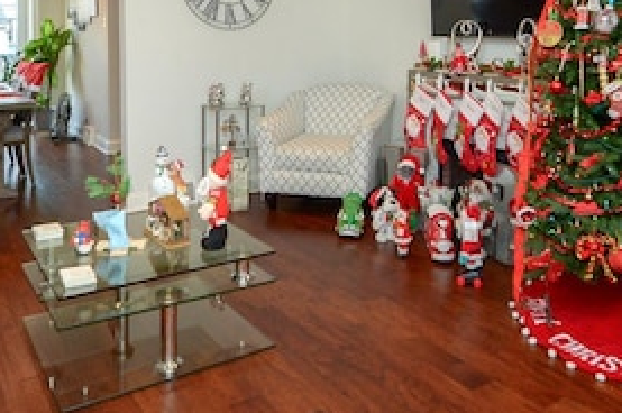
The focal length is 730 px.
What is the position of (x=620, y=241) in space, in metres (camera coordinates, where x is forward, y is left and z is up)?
(2.71, -1.17, -0.13)

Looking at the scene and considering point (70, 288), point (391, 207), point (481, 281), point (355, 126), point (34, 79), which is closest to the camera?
point (70, 288)

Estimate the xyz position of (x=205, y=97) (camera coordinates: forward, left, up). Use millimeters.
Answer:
(5380, 768, 802)

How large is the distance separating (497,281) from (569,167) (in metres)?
0.96

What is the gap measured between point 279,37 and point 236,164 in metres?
1.09

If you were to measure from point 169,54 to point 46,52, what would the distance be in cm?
356

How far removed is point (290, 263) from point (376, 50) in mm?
2324

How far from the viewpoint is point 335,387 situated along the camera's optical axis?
8.43 ft

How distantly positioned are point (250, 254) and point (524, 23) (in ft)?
7.86

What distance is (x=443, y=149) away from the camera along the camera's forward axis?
14.6ft

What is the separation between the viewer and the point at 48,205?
540cm

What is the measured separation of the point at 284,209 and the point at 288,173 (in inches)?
13.6

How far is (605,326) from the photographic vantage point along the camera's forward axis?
117 inches

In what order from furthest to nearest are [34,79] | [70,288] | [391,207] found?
[34,79], [391,207], [70,288]

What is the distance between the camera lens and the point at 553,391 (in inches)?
98.5

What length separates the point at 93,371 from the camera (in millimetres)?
2670

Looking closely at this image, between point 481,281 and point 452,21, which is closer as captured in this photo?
point 481,281

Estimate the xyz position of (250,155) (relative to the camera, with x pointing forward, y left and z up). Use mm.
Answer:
(5632, 460, 392)

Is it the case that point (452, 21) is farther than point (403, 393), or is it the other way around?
point (452, 21)

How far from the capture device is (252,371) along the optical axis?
2699 mm

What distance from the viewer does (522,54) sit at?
14.0 ft

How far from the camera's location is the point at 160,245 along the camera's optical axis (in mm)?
2853
